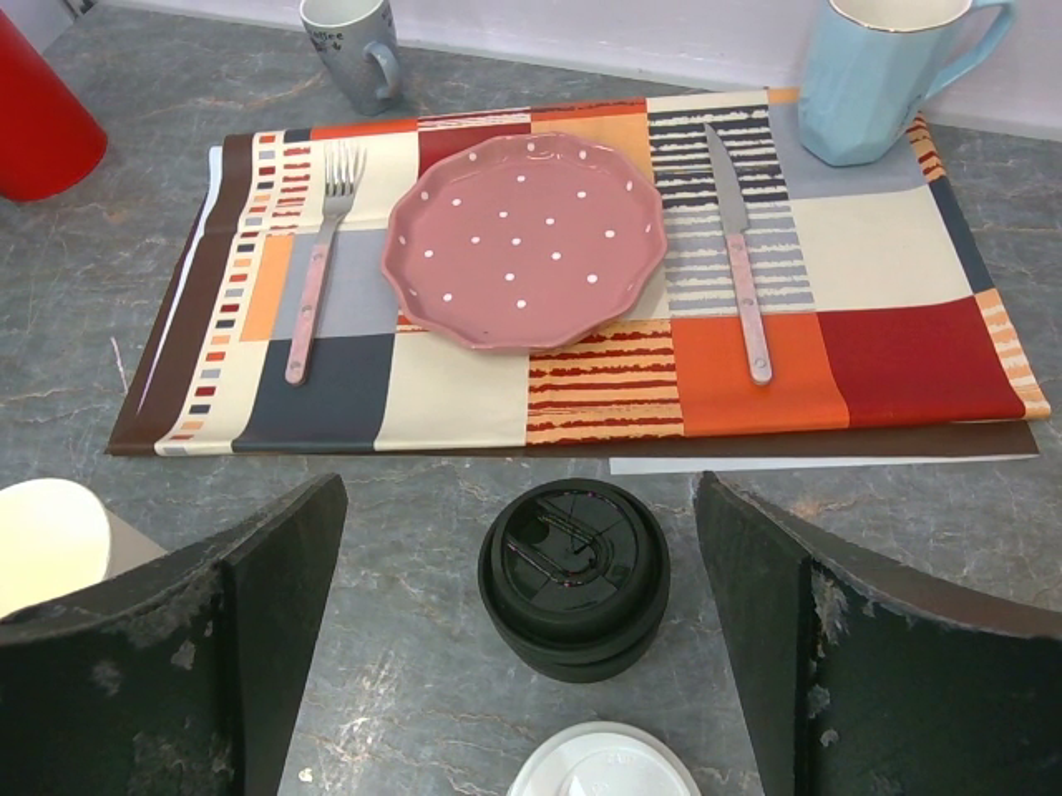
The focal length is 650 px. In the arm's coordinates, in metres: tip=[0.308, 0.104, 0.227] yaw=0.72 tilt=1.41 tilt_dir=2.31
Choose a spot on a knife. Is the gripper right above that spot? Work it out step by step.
Knife: at (727, 191)
Going straight down, the gripper lands at: (563, 626)
Offset right in the picture ≈ 0.124 m
Offset up in the picture ≈ 0.310 m
Picture right, in the arm's axes = (cos(yaw), sin(yaw)) = (cos(0.72), sin(0.72)) = (0.752, 0.659)
Picture up, in the arm's axes = (-sin(yaw), cos(yaw)) = (-0.659, 0.752)
Move = offset right × picture right + offset up × picture up = 0.124 × (0.752, 0.659) + 0.310 × (-0.659, 0.752) = (-0.111, 0.315) m
Target = tip + move = (0.308, 0.104) + (-0.111, 0.315) = (0.197, 0.419) m
Length of the move = √((-0.111)² + 0.315²) = 0.334 m
Lined up (within 0.02 m)? 0.334 ≥ 0.02, so no
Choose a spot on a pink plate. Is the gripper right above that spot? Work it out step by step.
Pink plate: at (525, 241)
Going straight down, the gripper lands at: (563, 626)
Offset right in the picture ≈ -0.022 m
Offset up in the picture ≈ 0.273 m
Picture right, in the arm's axes = (cos(yaw), sin(yaw)) = (cos(0.72), sin(0.72)) = (0.752, 0.659)
Picture up, in the arm's axes = (-sin(yaw), cos(yaw)) = (-0.659, 0.752)
Move = offset right × picture right + offset up × picture up = -0.022 × (0.752, 0.659) + 0.273 × (-0.659, 0.752) = (-0.196, 0.191) m
Target = tip + move = (0.308, 0.104) + (-0.196, 0.191) = (0.112, 0.295) m
Length of the move = √((-0.196)² + 0.191²) = 0.274 m
Lined up (within 0.02 m)? 0.274 ≥ 0.02, so no
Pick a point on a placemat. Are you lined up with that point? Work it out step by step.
Placemat: at (890, 330)
Going straight down, the gripper lands at: (563, 626)
Offset right in the picture ≈ 0.203 m
Offset up in the picture ≈ 0.181 m
Picture right, in the arm's axes = (cos(yaw), sin(yaw)) = (cos(0.72), sin(0.72)) = (0.752, 0.659)
Picture up, in the arm's axes = (-sin(yaw), cos(yaw)) = (-0.659, 0.752)
Move = offset right × picture right + offset up × picture up = 0.203 × (0.752, 0.659) + 0.181 × (-0.659, 0.752) = (0.033, 0.270) m
Target = tip + move = (0.308, 0.104) + (0.033, 0.270) = (0.341, 0.374) m
Length of the move = √(0.033² + 0.270²) = 0.272 m
Lined up (within 0.02 m)? 0.272 ≥ 0.02, so no
